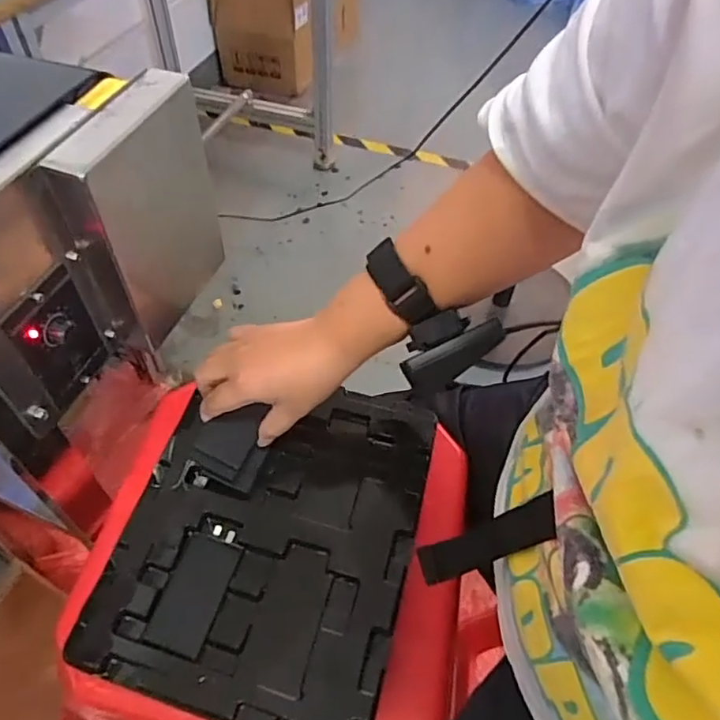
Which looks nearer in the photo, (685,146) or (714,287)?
(714,287)

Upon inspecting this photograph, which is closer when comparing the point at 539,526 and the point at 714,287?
the point at 714,287

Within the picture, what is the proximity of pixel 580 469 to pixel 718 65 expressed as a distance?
15.3 centimetres

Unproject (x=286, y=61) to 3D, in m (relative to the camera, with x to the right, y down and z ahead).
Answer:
(-0.251, -0.982, 1.895)

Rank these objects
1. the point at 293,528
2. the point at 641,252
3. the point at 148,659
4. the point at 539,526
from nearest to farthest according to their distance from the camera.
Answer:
the point at 641,252, the point at 539,526, the point at 148,659, the point at 293,528

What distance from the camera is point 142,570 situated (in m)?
0.43

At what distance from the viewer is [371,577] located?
434 mm

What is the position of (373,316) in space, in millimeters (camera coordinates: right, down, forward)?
(7, -30, 405)

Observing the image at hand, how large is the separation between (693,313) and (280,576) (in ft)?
1.12

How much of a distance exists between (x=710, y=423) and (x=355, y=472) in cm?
32.9

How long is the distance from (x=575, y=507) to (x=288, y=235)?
4.315 feet

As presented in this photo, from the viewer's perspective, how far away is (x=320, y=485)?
48.0 centimetres

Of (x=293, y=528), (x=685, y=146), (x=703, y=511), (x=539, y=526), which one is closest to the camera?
(x=703, y=511)

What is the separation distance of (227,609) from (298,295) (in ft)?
3.42

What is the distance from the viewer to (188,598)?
42.0cm

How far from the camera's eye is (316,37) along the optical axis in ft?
6.10

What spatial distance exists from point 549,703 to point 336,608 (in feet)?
0.55

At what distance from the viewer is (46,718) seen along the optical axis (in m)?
0.69

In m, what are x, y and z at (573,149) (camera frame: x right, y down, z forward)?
(0.101, -0.101, 0.292)

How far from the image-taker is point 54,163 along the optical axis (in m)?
0.33

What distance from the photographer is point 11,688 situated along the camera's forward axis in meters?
0.65

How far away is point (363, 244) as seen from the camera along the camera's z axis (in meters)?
1.49
